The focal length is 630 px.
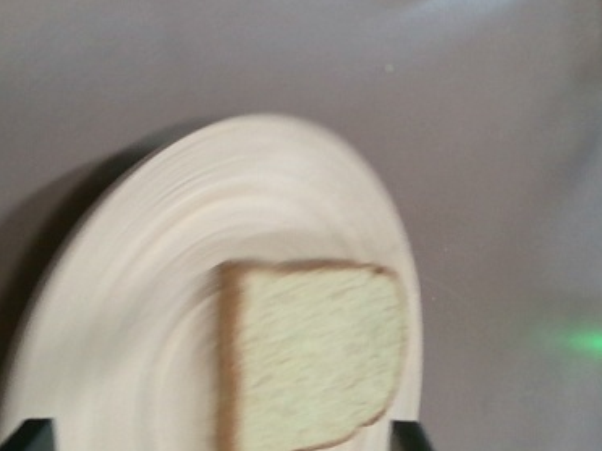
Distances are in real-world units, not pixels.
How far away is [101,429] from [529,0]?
70.2 cm

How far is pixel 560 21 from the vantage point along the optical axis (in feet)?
2.802

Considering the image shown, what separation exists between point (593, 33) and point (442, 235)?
2.029 ft

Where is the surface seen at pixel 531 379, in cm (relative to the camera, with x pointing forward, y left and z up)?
(77.2, -27.7, -18.6)

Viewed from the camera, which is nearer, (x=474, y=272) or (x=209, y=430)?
(x=209, y=430)

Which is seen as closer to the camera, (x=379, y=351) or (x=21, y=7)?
(x=21, y=7)

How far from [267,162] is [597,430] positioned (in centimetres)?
93.3

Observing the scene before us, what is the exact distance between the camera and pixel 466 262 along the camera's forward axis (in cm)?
61.5

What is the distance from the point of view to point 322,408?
368mm

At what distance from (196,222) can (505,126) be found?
0.485 metres

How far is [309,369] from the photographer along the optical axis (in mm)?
359

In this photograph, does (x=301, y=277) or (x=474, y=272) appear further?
(x=474, y=272)

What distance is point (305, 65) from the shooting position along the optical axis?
16.09 inches

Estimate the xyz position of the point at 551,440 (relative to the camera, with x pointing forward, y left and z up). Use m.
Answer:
(0.840, -0.327, -0.283)

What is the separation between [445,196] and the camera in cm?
57.7

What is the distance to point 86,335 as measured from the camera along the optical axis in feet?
0.827

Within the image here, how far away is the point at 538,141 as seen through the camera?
784 mm

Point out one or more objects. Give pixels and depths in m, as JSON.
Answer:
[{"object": "plate", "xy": [128, 317], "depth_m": 0.274}]
